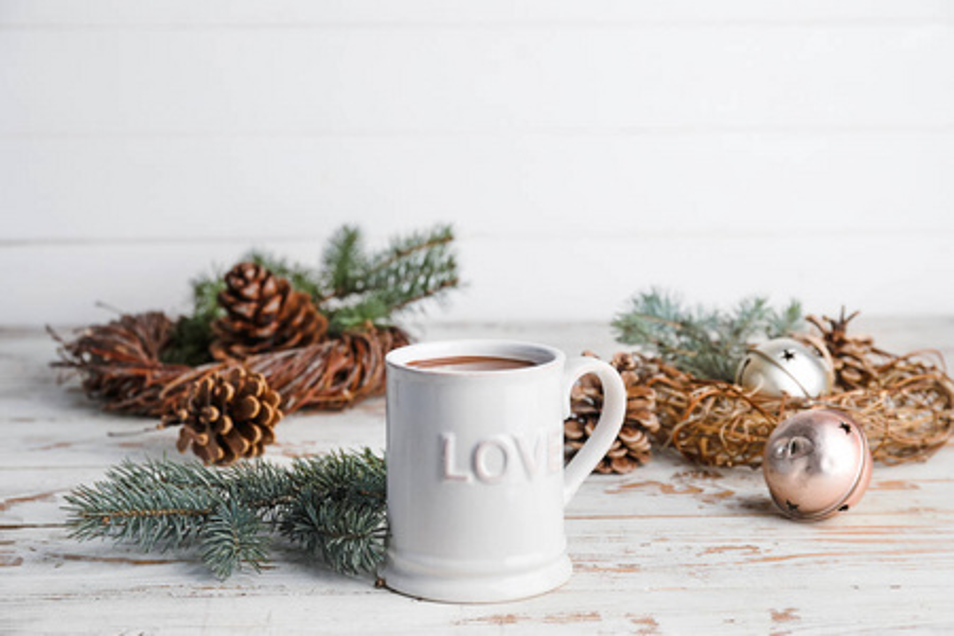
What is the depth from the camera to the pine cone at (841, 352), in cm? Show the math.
Edges: (823, 315), (857, 388)
Actual size parallel to the image plane ~ 8.0 cm
Size in the image = sqrt((857 - 823)**2 + (388 - 315)**2) = 81 px
Focal length ~ 1040 px
Depth = focal length * actual size / size in the image = 1040 * 8.0 / 81 = 102.7 cm
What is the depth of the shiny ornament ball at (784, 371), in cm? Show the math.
Edges: (738, 366), (834, 376)
Actual size parallel to the image plane ~ 8.6 cm
Size in the image = sqrt((834 - 738)**2 + (376 - 366)**2) = 97 px
Depth = focal length * actual size / size in the image = 1040 * 8.6 / 97 = 92.2 cm
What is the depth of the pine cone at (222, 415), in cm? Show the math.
Edges: (177, 415), (282, 415)
Actual size parallel to the image plane ~ 9.1 cm
Size in the image = 282 - 177 = 105 px
Depth = focal length * actual size / size in the image = 1040 * 9.1 / 105 = 90.1 cm
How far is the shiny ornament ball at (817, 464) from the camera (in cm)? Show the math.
Edges: (816, 408), (816, 520)
Actual size parallel to the image plane ~ 7.9 cm
Size in the image = 520 - 408 = 112 px
Depth = focal length * actual size / size in the image = 1040 * 7.9 / 112 = 73.4 cm
